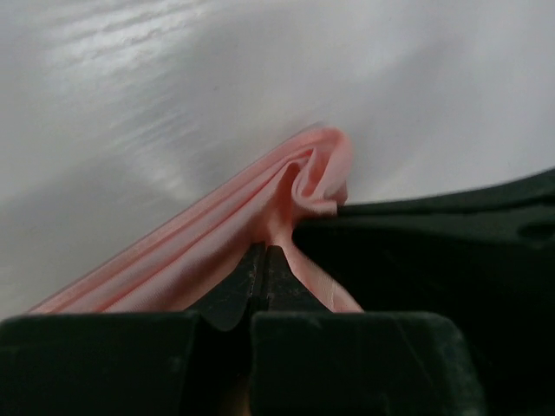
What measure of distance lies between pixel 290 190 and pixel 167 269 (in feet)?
0.20

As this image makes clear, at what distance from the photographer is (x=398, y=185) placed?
0.20 meters

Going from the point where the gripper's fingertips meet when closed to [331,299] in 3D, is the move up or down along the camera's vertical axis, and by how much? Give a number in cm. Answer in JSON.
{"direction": "down", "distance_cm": 3.1}

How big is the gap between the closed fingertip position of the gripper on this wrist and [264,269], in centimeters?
4.0

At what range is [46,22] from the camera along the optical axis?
8.4cm

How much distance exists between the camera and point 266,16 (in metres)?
0.12

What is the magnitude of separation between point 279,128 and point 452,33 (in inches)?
5.16

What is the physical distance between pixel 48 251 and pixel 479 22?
0.25 metres

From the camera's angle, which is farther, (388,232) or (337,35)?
(337,35)

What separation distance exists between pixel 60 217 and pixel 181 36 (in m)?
0.07

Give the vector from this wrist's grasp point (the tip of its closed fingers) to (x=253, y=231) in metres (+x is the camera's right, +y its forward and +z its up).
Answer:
(-0.005, -0.008, 0.008)

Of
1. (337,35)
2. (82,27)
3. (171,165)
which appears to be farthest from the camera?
(337,35)

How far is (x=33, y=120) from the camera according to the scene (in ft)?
0.29

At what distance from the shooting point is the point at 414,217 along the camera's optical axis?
10.7 cm

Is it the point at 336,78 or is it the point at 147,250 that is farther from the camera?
the point at 336,78

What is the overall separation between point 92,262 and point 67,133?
41 mm

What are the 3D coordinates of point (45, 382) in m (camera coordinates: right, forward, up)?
(-0.021, 0.030, -0.015)

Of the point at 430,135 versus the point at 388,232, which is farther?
the point at 430,135

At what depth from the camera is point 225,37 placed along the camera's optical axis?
0.11 m

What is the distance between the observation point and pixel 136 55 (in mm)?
99

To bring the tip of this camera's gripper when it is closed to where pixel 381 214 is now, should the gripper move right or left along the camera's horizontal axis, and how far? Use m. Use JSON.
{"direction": "right", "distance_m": 0.040}

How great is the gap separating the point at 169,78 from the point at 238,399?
0.304 ft

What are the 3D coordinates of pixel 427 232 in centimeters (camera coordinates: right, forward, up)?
(4.4, 10.1, -0.6)

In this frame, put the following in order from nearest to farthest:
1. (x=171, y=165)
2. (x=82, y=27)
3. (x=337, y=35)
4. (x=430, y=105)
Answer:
1. (x=82, y=27)
2. (x=171, y=165)
3. (x=337, y=35)
4. (x=430, y=105)

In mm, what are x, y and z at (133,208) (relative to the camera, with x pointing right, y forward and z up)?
(-49, 112, 1)

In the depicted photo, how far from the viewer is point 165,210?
11.9 centimetres

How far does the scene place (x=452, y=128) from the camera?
22.4cm
